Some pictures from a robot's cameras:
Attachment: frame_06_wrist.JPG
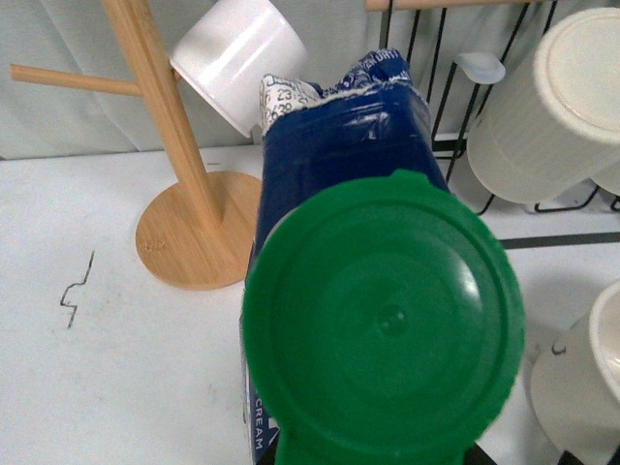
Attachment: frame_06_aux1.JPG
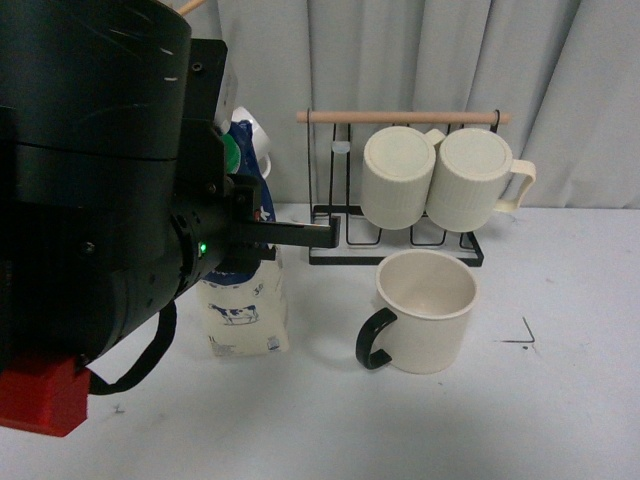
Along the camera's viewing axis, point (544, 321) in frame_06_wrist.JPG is 27.9 centimetres out.
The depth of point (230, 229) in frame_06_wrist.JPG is 32.5 centimetres.
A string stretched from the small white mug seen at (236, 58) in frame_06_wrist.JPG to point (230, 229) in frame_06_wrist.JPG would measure 14.3 centimetres.
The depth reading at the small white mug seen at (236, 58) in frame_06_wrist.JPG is 22.2 centimetres.
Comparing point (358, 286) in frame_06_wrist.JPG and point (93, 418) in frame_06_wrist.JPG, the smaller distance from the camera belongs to point (358, 286) in frame_06_wrist.JPG.
